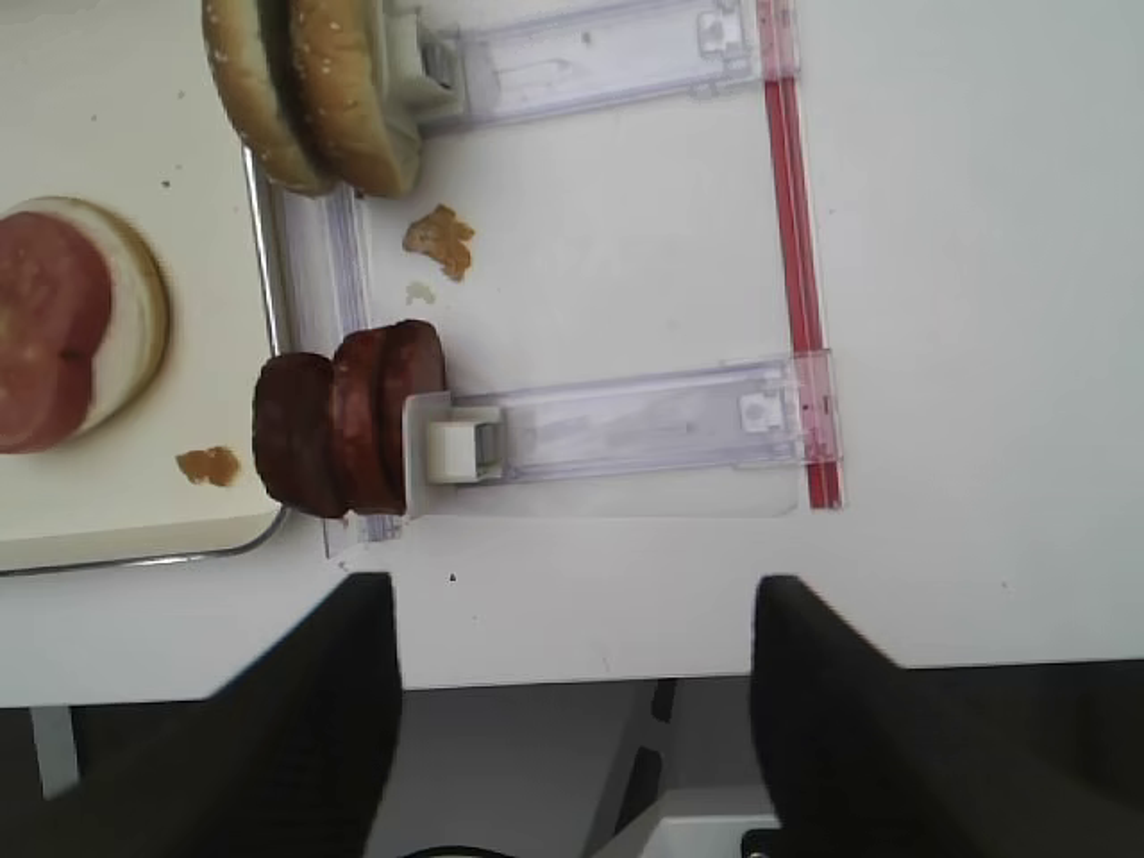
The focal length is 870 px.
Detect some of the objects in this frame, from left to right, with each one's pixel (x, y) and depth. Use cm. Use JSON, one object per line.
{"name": "white tray", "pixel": [115, 104], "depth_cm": 34.0}
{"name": "sesame burger bun", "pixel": [131, 349], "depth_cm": 32.7}
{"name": "brown food crumb", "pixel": [220, 467], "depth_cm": 33.8}
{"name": "sesame burger bun", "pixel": [247, 42], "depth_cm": 23.3}
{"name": "brown burger patty", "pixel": [292, 426], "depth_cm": 25.5}
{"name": "sesame burger bun", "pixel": [338, 45], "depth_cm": 24.2}
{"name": "brown burger patty", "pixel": [361, 472], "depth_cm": 26.5}
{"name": "brown burger patty", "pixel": [413, 360], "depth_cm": 27.5}
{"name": "brown food crumb", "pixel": [440, 235], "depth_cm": 32.0}

